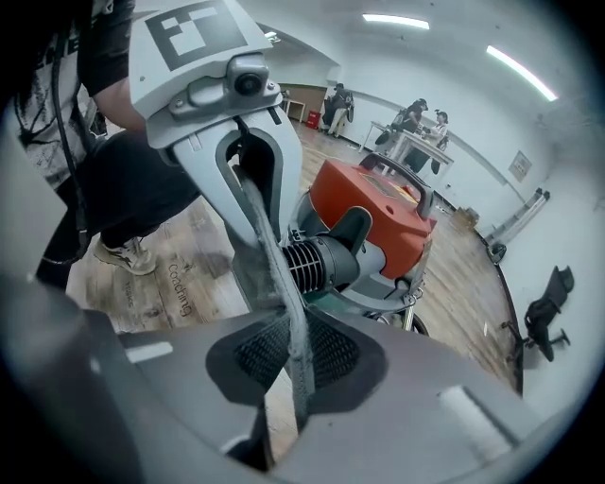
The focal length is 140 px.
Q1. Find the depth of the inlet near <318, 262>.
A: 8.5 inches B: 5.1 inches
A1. B

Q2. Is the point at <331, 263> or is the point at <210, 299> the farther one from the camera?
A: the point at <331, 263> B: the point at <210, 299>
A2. B

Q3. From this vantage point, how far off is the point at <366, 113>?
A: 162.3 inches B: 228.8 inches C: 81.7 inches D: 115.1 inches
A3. D

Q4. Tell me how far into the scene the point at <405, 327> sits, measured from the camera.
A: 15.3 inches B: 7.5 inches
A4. A

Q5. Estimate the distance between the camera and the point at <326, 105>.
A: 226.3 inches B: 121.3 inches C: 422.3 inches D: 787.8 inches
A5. B

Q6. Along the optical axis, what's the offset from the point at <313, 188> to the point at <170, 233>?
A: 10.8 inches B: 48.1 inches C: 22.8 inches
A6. A

